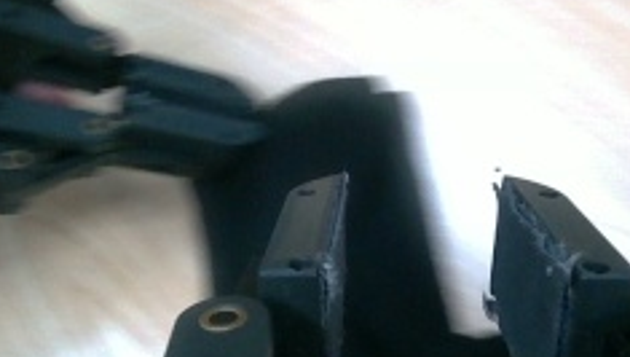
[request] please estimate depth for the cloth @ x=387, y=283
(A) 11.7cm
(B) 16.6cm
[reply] (B)
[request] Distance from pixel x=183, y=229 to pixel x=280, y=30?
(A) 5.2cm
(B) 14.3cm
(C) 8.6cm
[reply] (C)
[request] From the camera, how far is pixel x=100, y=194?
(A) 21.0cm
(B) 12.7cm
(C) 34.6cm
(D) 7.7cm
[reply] (A)
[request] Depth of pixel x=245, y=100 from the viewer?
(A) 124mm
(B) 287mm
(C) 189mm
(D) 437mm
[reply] (C)
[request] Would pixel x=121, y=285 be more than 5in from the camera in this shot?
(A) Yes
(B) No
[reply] (A)
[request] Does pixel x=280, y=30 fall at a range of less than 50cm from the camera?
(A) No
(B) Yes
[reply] (B)
